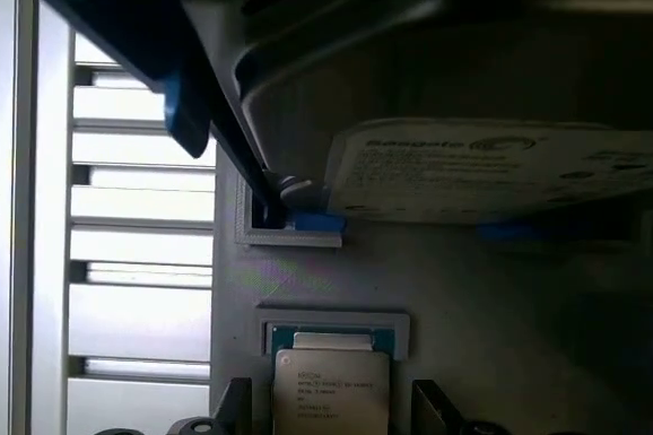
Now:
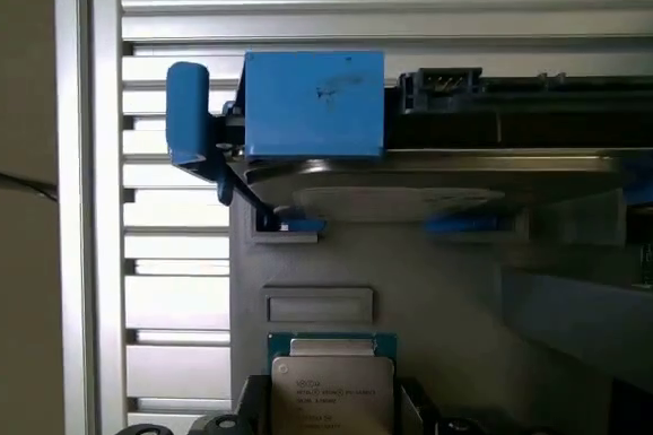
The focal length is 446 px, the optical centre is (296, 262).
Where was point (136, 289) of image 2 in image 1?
[85, 301]
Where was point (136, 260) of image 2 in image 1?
[87, 263]
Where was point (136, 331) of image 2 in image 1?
[83, 359]
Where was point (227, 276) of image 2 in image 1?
[209, 288]
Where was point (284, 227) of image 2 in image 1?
[289, 226]
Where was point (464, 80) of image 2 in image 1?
moved
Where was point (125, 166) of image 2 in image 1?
[76, 135]
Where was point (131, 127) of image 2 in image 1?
[88, 83]
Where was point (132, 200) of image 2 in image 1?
[85, 182]
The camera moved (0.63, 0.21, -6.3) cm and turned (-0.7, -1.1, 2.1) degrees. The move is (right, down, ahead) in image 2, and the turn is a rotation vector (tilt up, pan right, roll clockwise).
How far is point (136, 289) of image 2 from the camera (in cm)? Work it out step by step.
In image 1: (85, 301)
Lens distortion: small
Corrected for the turn = (85, 301) rotated by (0.7, 1.1, -2.1) degrees = (97, 303)
Parallax in x = 97 - 136 = -39 px
Pixels from centre = 97 - 296 = -199 px
Depth = (focal length * move right - pixels from centre * move ahead) / parallax = (446 * 0.63 - (-199) * (-6.3)) / (-39) = (280.98 - 1253.7) / (-39) = -972.72 / (-39) = 24.9 cm
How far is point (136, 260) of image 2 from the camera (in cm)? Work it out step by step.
In image 1: (87, 263)
Lens distortion: small
Corrected for the turn = (87, 263) rotated by (0.7, 1.1, -2.1) degrees = (97, 265)
Parallax in x = 97 - 136 = -39 px
Pixels from centre = 97 - 296 = -199 px
Depth = (focal length * move right - pixels from centre * move ahead) / parallax = (446 * 0.63 - (-199) * (-6.3)) / (-39) = (280.98 - 1253.7) / (-39) = -972.72 / (-39) = 24.9 cm
